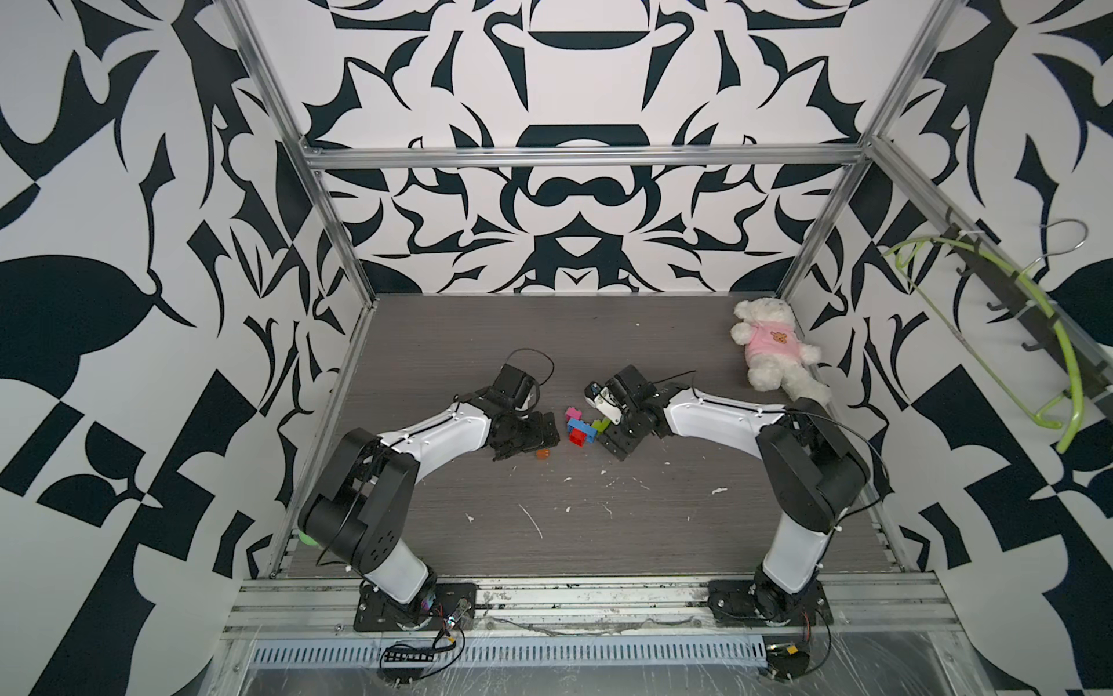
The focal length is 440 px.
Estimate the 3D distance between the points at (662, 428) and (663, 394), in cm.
5.5
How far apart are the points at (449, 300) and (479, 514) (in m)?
0.616
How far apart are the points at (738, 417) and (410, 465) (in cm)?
40.2
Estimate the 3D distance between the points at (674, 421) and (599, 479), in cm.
30.3
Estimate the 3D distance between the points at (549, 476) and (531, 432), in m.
0.140
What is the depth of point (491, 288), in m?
1.244
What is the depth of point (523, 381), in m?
0.754
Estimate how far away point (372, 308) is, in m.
1.219
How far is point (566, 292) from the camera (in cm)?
125.7
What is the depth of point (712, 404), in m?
0.616
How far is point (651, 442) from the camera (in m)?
0.950
